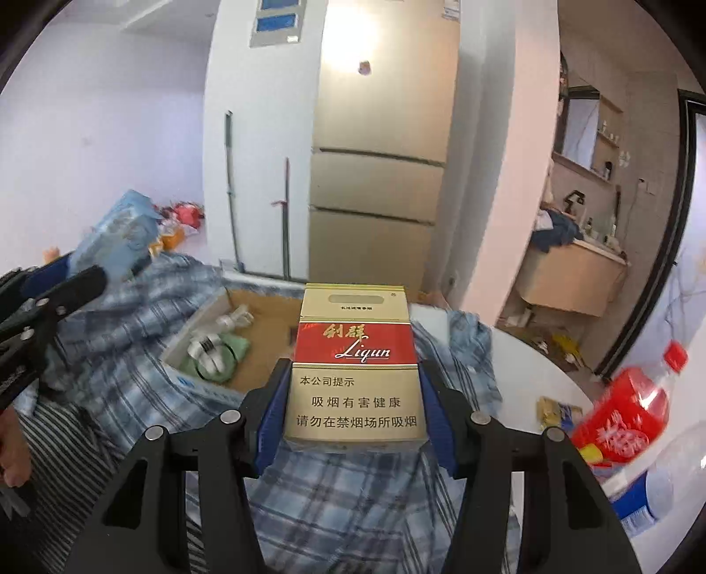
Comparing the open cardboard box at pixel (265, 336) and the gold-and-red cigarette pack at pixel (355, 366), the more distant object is the open cardboard box.
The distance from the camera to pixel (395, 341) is 12.3 cm.
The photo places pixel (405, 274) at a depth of 118.1 cm.
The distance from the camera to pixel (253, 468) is 6.3 cm.
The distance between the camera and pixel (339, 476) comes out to 23.0 cm.
